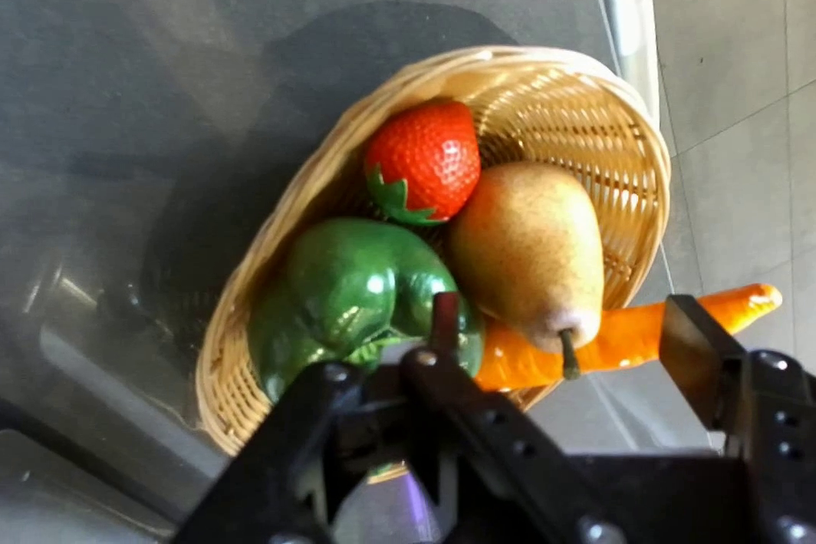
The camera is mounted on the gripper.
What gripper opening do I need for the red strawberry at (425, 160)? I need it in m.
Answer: 0.041 m.
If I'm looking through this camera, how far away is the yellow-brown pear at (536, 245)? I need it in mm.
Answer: 198 mm.
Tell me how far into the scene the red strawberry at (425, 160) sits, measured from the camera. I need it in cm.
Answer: 18.8 cm.
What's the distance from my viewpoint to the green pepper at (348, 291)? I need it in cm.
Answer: 17.8 cm.
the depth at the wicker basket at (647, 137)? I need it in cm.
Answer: 20.1 cm.
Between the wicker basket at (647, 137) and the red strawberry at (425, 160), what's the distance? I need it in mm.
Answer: 80 mm.
